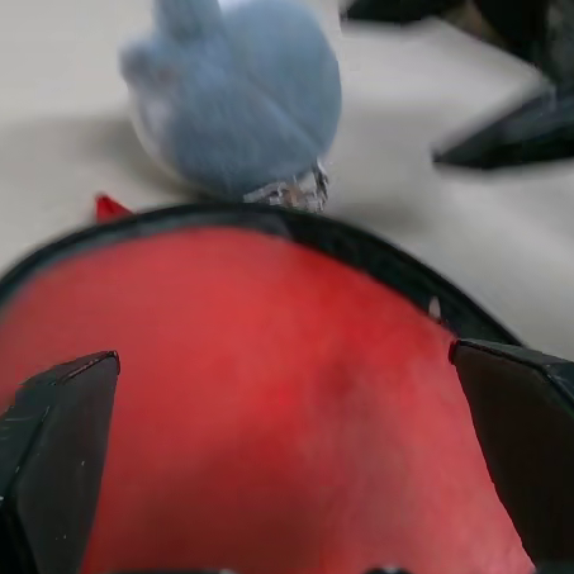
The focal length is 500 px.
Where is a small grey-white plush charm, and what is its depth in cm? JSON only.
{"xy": [233, 82], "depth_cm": 16.8}
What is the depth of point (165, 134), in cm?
17.8
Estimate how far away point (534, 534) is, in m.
0.077
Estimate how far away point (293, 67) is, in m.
0.169
